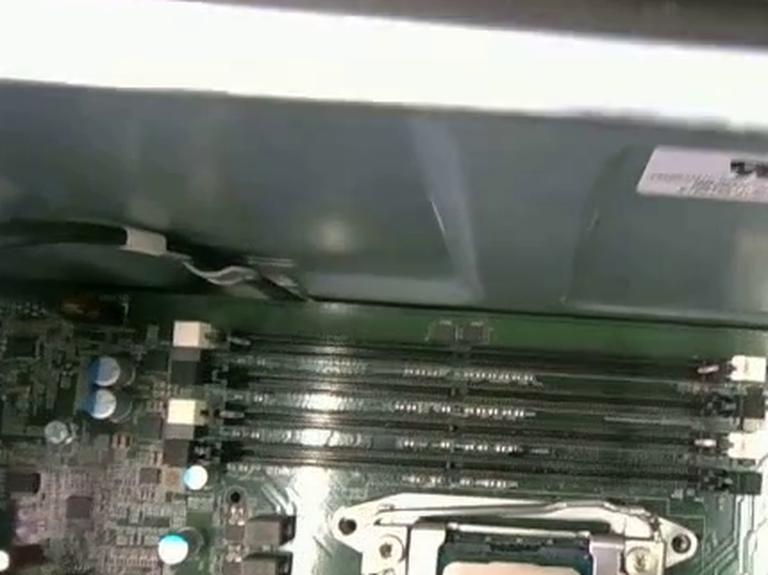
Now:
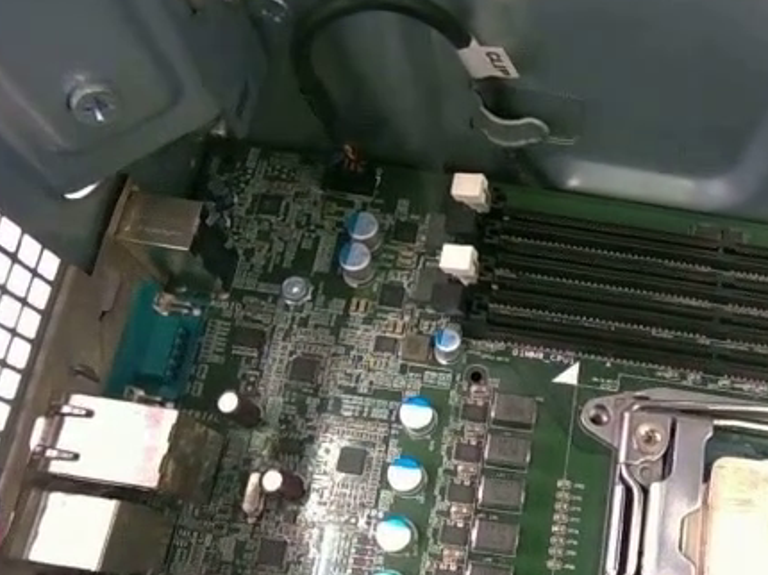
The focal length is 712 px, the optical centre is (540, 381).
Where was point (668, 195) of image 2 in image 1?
[409, 295]
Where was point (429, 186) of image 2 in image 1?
[178, 305]
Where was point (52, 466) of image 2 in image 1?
out of view
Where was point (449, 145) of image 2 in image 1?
[178, 279]
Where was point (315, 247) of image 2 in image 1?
[73, 385]
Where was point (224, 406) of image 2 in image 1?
out of view
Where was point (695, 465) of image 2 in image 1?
[429, 571]
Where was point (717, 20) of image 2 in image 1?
[340, 223]
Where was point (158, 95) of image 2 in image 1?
out of view
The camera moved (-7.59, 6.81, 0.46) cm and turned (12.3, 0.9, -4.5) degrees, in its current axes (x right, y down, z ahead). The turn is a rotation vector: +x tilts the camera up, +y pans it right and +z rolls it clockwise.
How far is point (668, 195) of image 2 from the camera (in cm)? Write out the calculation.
In image 1: (409, 295)
Lens distortion: small
Without the rotation = (409, 295) rotated by (-12.3, -0.9, 4.5) degrees = (399, 438)
Shift in x = 399 - 668 = -269 px
Pixels from centre = 399 - 540 = -141 px
Depth = (focal length * move right - pixels from centre * move ahead) / shift = (712 * (-7.59) - (-141) * 0.46) / (-269) = (-5404.08 - (-64.86)) / (-269) = -5339.22 / (-269) = 19.8 cm
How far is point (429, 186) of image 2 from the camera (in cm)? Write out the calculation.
In image 1: (178, 305)
Lens distortion: small
Without the rotation = (178, 305) rotated by (-12.3, -0.9, 4.5) degrees = (166, 429)
Shift in x = 166 - 429 = -263 px
Pixels from centre = 166 - 540 = -374 px
Depth = (focal length * move right - pixels from centre * move ahead) / shift = (712 * (-7.59) - (-374) * 0.46) / (-263) = (-5404.08 - (-172.04)) / (-263) = -5232.04 / (-263) = 19.9 cm
